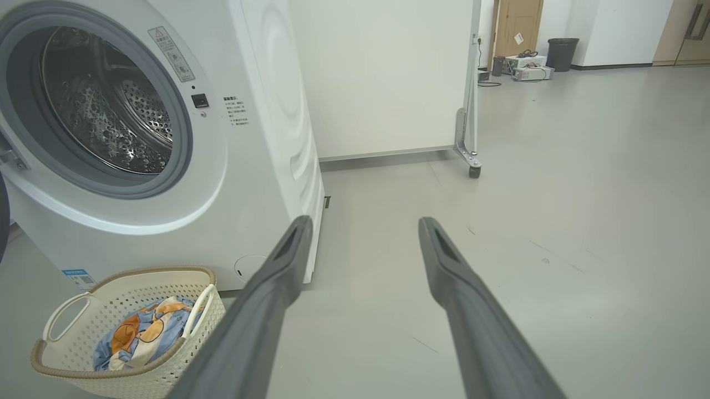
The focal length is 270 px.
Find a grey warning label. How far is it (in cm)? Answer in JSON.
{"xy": [158, 34], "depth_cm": 35.0}
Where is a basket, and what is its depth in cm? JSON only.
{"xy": [62, 353], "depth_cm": 41.2}
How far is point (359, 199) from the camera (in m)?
0.897
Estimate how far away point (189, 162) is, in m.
0.444
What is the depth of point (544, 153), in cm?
103.0
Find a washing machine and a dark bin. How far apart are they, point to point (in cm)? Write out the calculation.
Washing machine: at (193, 115), depth ~ 40.7 cm
Dark bin: at (561, 53), depth ~ 216.8 cm
Difference in the image plane ~ 219.7 cm
Depth difference = 216.8 - 40.7 = 176.1 cm
Straight-line distance = sqrt(difference in the image plane**2 + depth difference**2) = sqrt(219.7**2 + 176.1**2) = 281.6 cm
